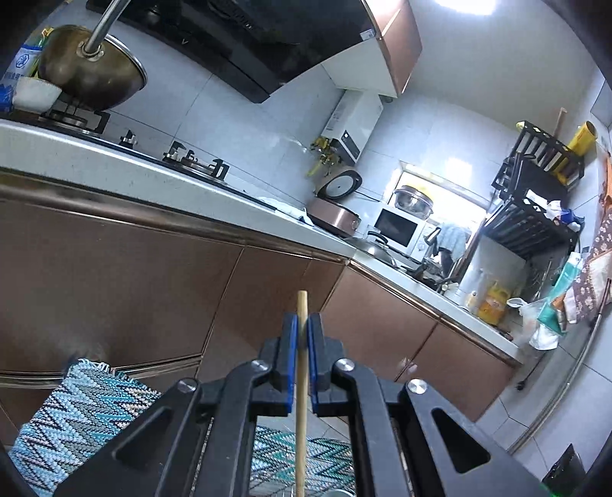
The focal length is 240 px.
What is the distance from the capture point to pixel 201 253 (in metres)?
0.378

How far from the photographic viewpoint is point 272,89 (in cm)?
77.1

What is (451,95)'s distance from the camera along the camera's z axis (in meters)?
1.157

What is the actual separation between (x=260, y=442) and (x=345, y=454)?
0.584ft

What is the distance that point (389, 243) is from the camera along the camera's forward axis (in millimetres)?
1379

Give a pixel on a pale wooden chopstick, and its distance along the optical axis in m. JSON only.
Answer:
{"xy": [301, 413], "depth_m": 0.111}

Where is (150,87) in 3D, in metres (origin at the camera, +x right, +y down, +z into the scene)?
(-0.509, -0.570, 0.504)

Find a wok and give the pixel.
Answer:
(92,73)

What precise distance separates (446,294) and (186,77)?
5.355 feet

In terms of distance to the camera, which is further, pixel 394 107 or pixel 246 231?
pixel 394 107

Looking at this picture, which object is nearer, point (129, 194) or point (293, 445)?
point (129, 194)

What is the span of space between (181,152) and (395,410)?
69.5cm

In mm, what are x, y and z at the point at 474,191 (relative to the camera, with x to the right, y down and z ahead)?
(1106, -426, 1179)

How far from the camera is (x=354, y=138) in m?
1.302

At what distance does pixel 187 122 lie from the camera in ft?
2.262

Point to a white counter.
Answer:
[96,168]

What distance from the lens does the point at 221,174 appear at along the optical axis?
671 mm

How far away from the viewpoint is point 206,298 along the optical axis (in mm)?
442

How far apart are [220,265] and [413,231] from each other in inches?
47.91

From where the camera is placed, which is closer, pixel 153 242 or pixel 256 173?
pixel 153 242
